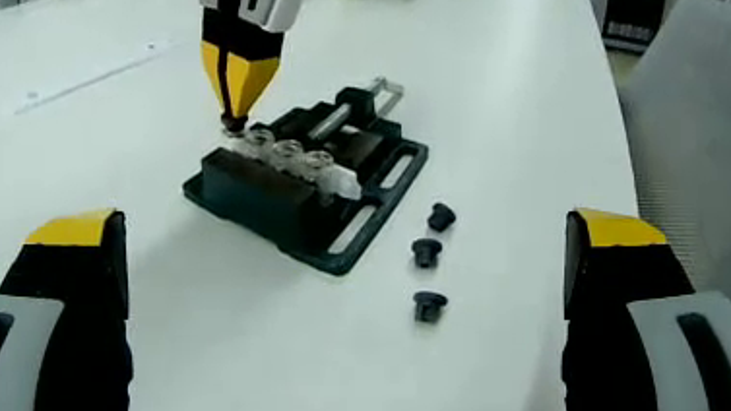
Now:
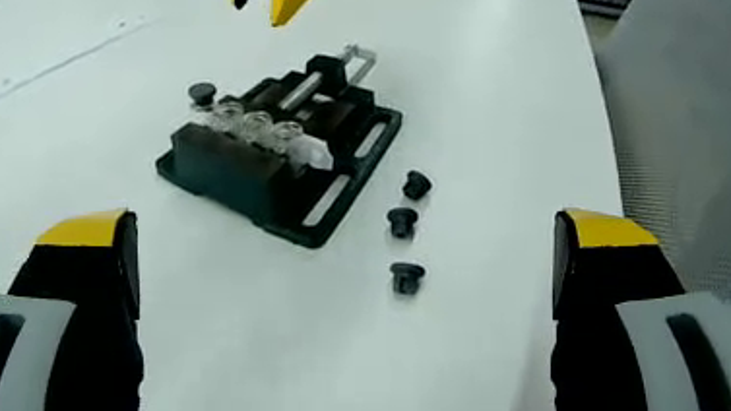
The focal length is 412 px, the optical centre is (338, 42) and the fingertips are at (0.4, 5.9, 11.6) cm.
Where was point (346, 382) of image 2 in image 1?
[361, 405]
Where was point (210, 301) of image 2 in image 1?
[233, 321]
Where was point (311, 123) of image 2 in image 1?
[339, 153]
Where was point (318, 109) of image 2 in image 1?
[347, 140]
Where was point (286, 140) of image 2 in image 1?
[316, 169]
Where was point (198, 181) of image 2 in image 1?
[226, 205]
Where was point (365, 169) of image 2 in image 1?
[391, 200]
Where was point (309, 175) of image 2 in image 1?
[337, 204]
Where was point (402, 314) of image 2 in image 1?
[423, 340]
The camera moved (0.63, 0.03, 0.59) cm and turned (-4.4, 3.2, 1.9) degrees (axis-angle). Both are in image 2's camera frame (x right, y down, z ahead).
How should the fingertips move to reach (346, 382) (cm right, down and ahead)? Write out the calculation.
In image 1: (361, 405)
Lens distortion: too large to triangulate
Estimated depth ≈ 14.0 cm
Right of the camera ≈ 0.4 cm
Down from the camera ≈ 15.5 cm
Offset = (right, down, depth) - fingertips = (0.4, 15.5, 14.0) - (0.4, 5.9, 11.6) = (0.0, 9.6, 2.4) cm
Would the fingertips close on that exact spot? no
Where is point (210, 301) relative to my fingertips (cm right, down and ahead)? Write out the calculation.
In image 1: (233, 321)
Lens distortion: too large to triangulate
Estimated depth ≈ 17.9 cm
Right of the camera ≈ -6.8 cm
Down from the camera ≈ 13.7 cm
Offset = (right, down, depth) - fingertips = (-6.8, 13.7, 17.9) - (0.4, 5.9, 11.6) = (-7.2, 7.8, 6.3) cm
Would the fingertips close on that exact spot? no
